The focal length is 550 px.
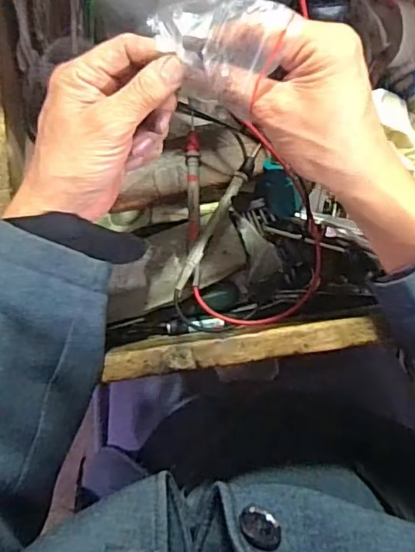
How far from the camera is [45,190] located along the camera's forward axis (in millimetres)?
327

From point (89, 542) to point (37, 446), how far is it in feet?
0.252

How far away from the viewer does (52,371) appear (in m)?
0.358

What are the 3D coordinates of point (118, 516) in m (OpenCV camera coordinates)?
(-0.049, 0.128, 0.321)

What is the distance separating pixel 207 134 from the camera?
46.6 centimetres

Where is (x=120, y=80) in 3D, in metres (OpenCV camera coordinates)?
(-0.055, -0.125, 0.334)

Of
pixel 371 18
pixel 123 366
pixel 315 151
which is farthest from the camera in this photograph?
pixel 371 18

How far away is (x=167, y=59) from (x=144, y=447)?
379 mm

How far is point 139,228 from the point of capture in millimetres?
478

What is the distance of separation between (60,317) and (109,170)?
0.322ft

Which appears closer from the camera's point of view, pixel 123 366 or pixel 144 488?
pixel 144 488

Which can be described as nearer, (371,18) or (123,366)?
(123,366)

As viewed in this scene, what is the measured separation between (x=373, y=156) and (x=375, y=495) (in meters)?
0.311

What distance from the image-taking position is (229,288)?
480 mm

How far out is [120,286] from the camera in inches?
17.61

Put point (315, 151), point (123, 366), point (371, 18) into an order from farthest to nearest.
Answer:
point (371, 18) > point (123, 366) > point (315, 151)

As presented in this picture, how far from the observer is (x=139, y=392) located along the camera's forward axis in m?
0.592

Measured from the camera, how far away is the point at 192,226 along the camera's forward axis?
1.486ft

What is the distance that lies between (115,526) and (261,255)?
0.809 ft

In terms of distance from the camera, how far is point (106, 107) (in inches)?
12.66

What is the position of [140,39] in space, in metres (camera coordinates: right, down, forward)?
(-0.042, -0.148, 0.325)
